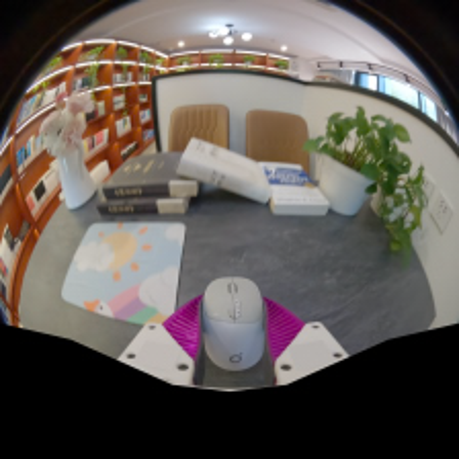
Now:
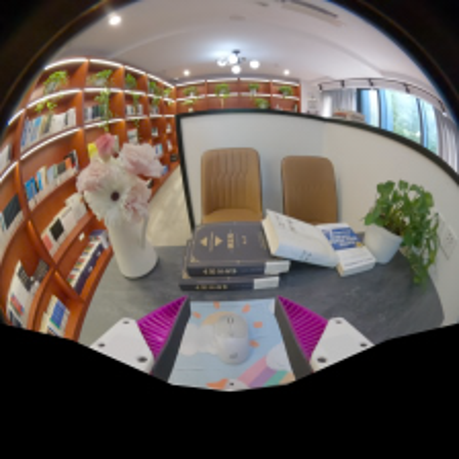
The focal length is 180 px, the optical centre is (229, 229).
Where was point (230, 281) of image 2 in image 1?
[136, 202]
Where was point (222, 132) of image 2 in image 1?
[195, 90]
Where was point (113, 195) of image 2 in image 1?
[58, 131]
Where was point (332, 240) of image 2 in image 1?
[272, 176]
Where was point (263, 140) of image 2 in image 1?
[236, 98]
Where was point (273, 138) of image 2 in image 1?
[247, 96]
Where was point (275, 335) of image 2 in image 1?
[160, 261]
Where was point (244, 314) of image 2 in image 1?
[139, 236]
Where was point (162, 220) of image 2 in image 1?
hidden
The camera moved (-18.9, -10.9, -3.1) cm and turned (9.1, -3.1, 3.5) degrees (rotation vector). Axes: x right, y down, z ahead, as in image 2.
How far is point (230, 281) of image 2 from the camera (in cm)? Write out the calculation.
In image 1: (136, 202)
Lens distortion: too large to triangulate
Depth by eye ≈ 39.8 cm
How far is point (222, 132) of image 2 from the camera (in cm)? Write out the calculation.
In image 1: (195, 90)
Lens distortion: too large to triangulate
Depth by eye ≈ 116.6 cm
